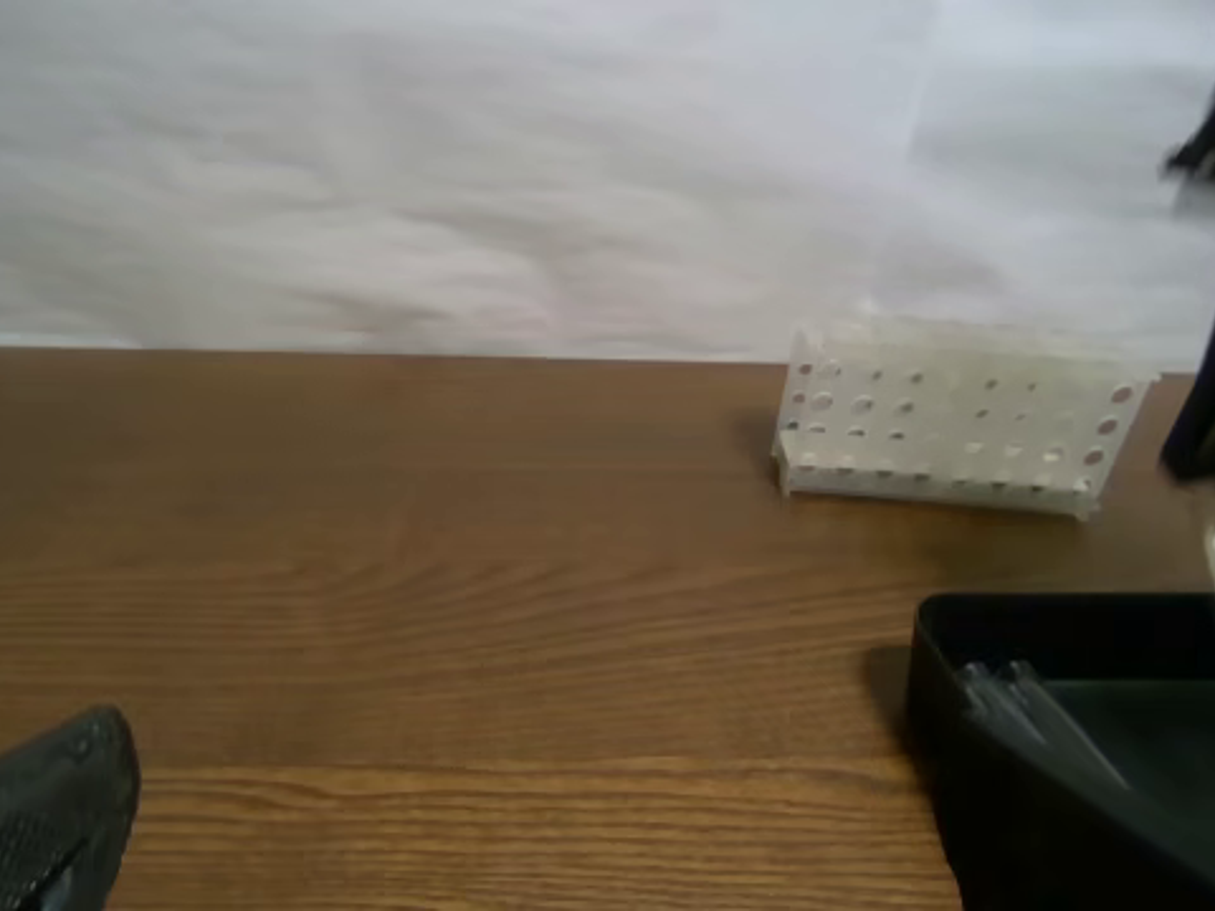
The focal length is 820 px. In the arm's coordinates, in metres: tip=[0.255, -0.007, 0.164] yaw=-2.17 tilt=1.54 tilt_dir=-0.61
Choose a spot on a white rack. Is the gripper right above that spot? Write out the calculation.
White rack: at (965, 418)
Where the gripper would land: below the image
Offset right in the image ~ 0.229 m
Offset up in the image ~ 0.360 m
Image right, in the arm's axes = (cos(yaw), sin(yaw)) = (cos(-2.17), sin(-2.17)) = (-0.564, -0.826)
Image up, in the arm's axes = (-sin(yaw), cos(yaw)) = (0.826, -0.564)
Move = offset right * image right + offset up * image up = 0.229 * (-0.564, -0.826) + 0.360 * (0.826, -0.564) = (0.168, -0.392) m
New position = tip + move = (0.255, -0.007) + (0.168, -0.392) = (0.423, -0.399) m
Distance to move = sqrt(0.168**2 + (-0.392)**2) = 0.426 m
Lined up (within 0.02 m)? 0.426 >= 0.02, so no
